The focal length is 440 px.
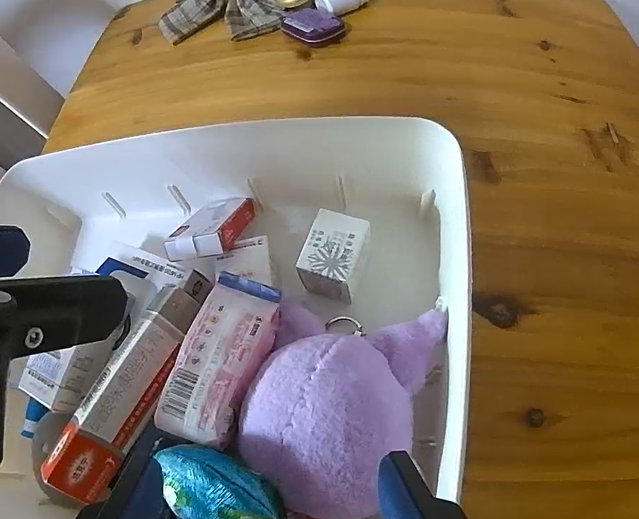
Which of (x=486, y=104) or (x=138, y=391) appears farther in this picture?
(x=486, y=104)

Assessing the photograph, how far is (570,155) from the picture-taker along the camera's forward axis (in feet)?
1.01

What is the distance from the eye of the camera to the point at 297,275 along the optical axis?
0.28 m

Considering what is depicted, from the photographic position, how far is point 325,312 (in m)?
0.27

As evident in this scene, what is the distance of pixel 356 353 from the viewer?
0.20 m

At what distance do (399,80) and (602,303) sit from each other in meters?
0.23

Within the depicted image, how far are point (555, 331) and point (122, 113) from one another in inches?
15.91

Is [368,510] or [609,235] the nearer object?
[368,510]

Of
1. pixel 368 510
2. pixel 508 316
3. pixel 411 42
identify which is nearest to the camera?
pixel 368 510

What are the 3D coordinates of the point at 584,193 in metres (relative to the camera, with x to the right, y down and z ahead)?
(0.206, -0.059, 0.294)

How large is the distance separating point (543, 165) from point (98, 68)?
459 mm

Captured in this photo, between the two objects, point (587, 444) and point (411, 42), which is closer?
point (587, 444)

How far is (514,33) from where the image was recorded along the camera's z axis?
1.232 feet

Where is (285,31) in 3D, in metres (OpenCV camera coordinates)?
(-0.026, -0.224, 0.385)

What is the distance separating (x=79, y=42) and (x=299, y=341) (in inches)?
24.58

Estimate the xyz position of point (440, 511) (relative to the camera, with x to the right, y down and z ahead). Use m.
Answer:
(0.028, 0.054, 0.082)

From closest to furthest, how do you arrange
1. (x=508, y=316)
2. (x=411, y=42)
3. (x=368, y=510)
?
(x=368, y=510) → (x=508, y=316) → (x=411, y=42)

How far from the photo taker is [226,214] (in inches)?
11.01

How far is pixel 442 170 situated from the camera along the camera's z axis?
0.804 feet

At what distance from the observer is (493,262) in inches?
10.83

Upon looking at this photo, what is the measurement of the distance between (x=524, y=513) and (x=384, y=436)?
12.0 cm

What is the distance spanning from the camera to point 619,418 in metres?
0.23

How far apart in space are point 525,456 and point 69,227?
39.1cm
